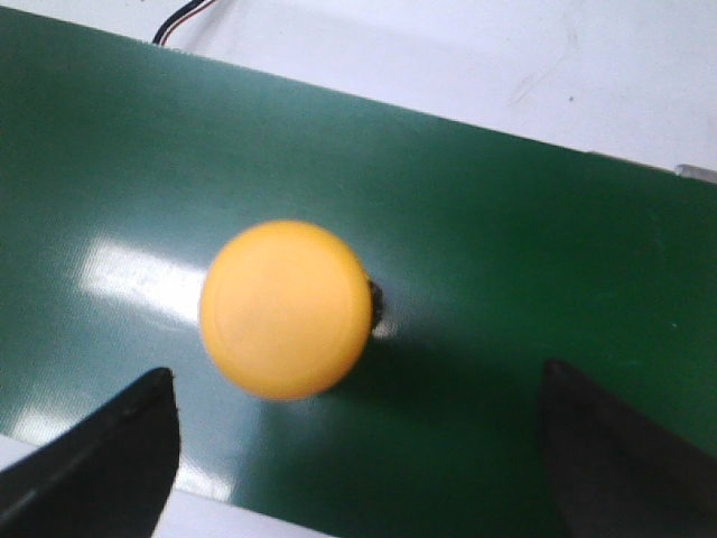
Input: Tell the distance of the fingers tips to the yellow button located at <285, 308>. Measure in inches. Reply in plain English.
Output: From the end effector fingertips to the yellow button located at <285, 308> it is 1.1 in.
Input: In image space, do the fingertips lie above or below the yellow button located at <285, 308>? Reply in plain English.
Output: In the image, the fingertips are below the yellow button located at <285, 308>.
